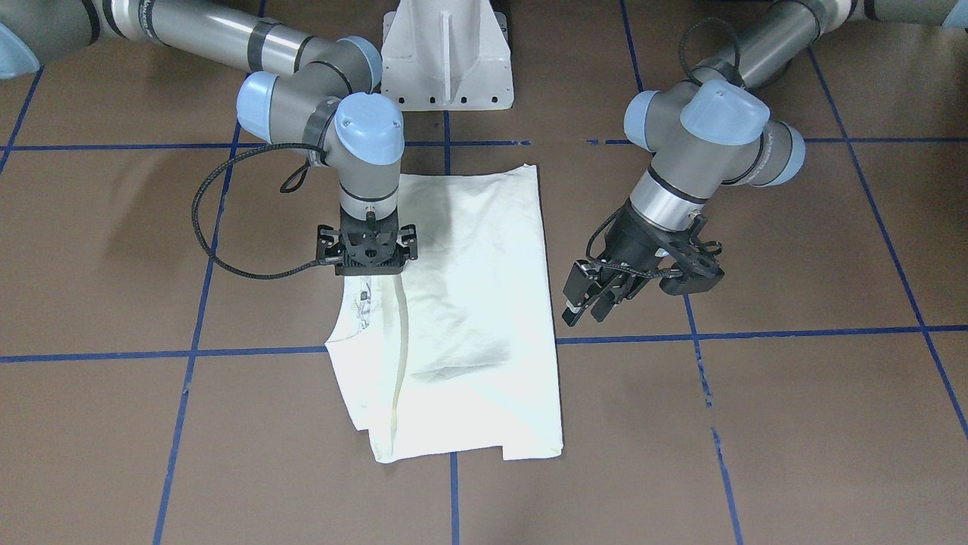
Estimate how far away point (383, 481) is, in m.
0.748
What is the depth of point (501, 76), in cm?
106.1
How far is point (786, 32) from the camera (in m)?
0.704
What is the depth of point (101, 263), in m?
0.861
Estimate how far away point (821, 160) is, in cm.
101.9
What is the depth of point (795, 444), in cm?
79.0
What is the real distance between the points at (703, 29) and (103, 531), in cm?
140.4
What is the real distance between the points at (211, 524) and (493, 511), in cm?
38.5
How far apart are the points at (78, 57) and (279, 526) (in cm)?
100.1
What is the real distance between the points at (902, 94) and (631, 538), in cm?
108.5
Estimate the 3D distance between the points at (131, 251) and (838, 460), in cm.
116.8
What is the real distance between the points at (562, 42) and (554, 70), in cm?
9.0
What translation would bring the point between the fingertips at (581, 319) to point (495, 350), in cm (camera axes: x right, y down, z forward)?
-11.6, 5.7, 10.6
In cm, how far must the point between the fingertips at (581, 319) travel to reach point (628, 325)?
17.8
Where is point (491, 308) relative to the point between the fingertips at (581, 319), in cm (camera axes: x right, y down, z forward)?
-12.3, -0.6, 13.7
